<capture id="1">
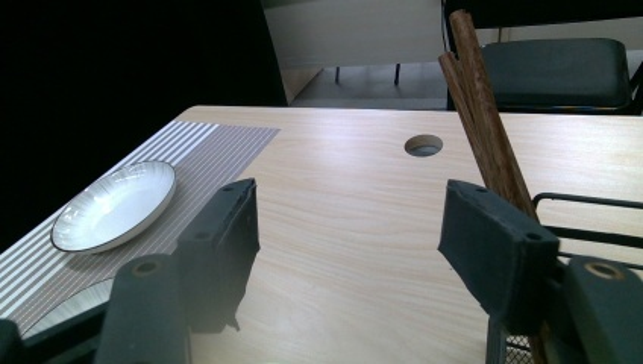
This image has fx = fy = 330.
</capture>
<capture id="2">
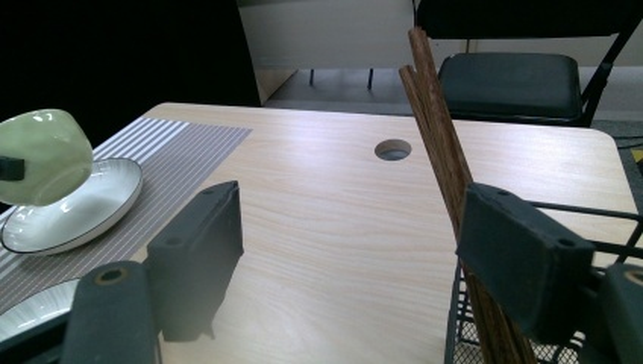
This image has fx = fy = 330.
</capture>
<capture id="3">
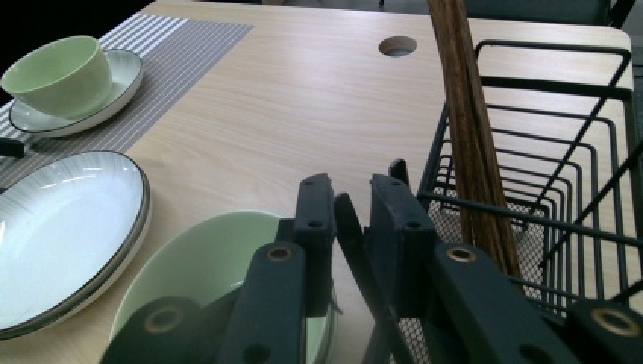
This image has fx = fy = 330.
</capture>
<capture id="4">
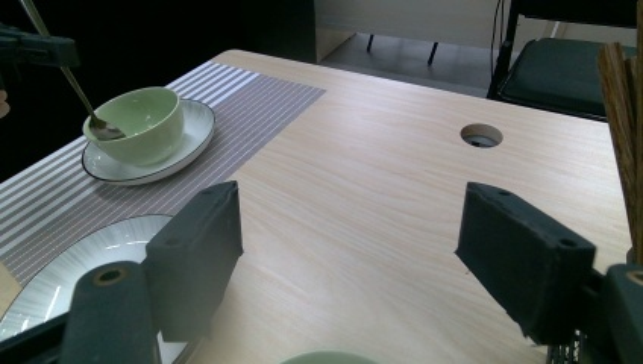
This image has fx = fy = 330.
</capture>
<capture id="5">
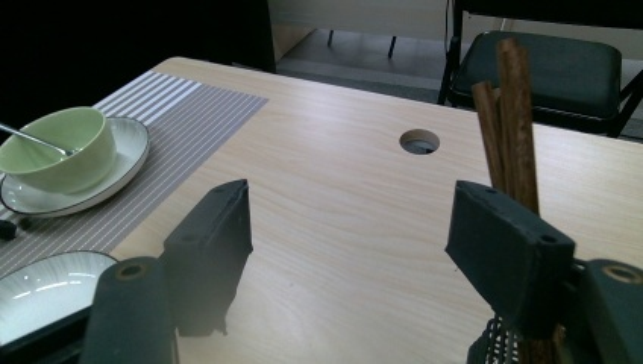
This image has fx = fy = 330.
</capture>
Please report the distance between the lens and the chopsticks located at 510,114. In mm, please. 123
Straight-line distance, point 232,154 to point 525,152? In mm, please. 378
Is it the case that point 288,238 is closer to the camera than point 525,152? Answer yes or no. no
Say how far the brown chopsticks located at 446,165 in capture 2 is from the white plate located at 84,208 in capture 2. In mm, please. 510
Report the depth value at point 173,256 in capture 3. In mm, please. 207
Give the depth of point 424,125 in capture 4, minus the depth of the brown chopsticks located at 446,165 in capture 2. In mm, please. 287
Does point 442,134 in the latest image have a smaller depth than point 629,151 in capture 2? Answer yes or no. yes
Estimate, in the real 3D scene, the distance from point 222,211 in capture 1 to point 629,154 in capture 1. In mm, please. 434
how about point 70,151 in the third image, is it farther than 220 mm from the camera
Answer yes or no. yes
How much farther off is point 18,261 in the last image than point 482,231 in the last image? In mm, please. 275
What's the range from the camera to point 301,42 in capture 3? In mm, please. 483
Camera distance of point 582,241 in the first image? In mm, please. 285
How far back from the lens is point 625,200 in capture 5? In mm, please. 324
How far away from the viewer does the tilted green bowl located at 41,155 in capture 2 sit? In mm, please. 342
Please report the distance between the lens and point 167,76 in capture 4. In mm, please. 1485
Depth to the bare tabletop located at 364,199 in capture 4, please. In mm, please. 363
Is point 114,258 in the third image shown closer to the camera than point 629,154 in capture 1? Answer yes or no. yes
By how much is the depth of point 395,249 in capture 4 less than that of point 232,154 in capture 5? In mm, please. 129
